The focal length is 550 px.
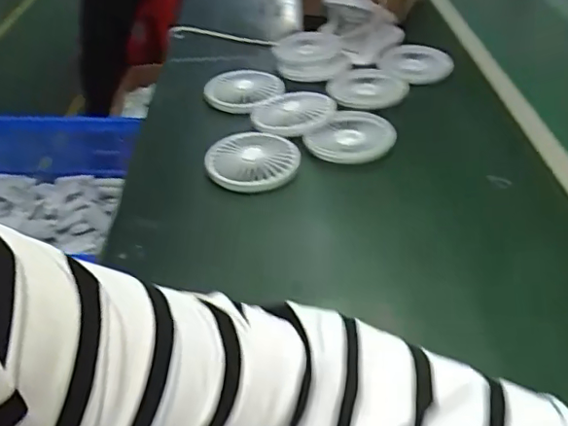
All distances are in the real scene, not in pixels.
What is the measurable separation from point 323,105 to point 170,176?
269mm

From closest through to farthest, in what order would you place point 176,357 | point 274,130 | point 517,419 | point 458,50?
1. point 176,357
2. point 517,419
3. point 274,130
4. point 458,50

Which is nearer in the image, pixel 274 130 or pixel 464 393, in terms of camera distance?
pixel 464 393

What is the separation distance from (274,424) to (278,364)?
0.088ft

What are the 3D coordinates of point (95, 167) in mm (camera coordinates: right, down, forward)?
(-400, -97, 1182)

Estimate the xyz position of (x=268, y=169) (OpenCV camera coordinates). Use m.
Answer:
(-0.014, -0.040, 0.505)

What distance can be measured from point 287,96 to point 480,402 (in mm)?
413

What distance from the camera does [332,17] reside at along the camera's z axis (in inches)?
28.32

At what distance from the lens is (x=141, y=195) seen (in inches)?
32.30

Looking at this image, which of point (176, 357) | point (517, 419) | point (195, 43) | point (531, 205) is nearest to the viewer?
point (176, 357)

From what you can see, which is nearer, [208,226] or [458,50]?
[458,50]

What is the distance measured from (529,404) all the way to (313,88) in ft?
1.36

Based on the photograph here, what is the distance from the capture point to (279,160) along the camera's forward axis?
20.65 inches

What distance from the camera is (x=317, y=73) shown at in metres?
0.64

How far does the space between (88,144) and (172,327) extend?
1.01 metres

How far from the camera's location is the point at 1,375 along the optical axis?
19.9 centimetres

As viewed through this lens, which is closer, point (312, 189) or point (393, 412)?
point (393, 412)

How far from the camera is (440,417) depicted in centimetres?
26.9

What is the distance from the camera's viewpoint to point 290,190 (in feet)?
2.23

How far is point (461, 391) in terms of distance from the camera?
27.9 cm

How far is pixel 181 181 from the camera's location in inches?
29.41

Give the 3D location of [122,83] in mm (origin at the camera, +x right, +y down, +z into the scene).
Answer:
(-468, -377, 1597)

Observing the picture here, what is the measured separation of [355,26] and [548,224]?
38.1 cm
